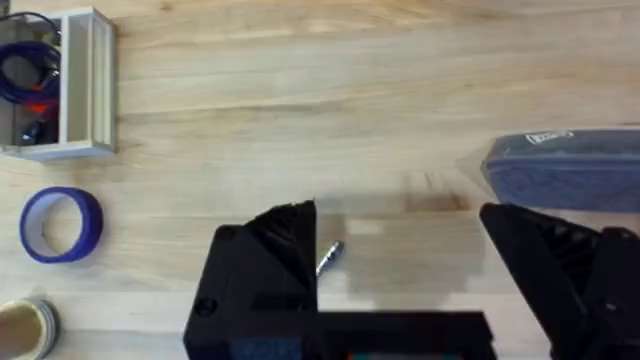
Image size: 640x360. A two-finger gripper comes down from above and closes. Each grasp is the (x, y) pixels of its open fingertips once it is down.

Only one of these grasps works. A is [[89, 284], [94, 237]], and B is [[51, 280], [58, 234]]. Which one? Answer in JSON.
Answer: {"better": "B", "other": "finger_hits_object"}

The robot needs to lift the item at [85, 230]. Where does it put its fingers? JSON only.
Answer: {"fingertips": [[59, 270], [62, 246]]}

